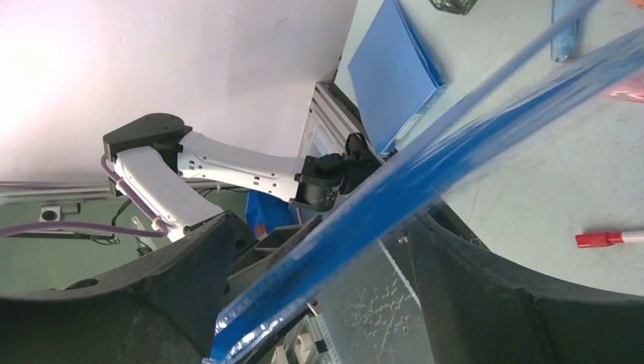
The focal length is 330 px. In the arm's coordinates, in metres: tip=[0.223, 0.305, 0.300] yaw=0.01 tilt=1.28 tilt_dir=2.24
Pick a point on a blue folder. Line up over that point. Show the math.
Blue folder: pixel (396, 80)
Where the gripper would land: (626, 196)
Offset right in the picture ≈ -0.274 m
Offset up in the picture ≈ 0.164 m
Picture right, in the arm's axes = (cos(yaw), sin(yaw)) = (cos(0.01), sin(0.01)) = (1.000, 0.010)
Picture up, in the arm's axes = (-sin(yaw), cos(yaw)) = (-0.010, 1.000)
Move = offset right × picture right + offset up × picture up = -0.274 × (1.000, 0.010) + 0.164 × (-0.010, 1.000) = (-0.276, 0.161) m
Target = tip + move = (0.223, 0.305) + (-0.276, 0.161) = (-0.053, 0.466) m
Length of the move = √((-0.276)² + 0.161²) = 0.320 m
Lined up before moving (within 0.02 m)? 0.320 ≥ 0.02, so no
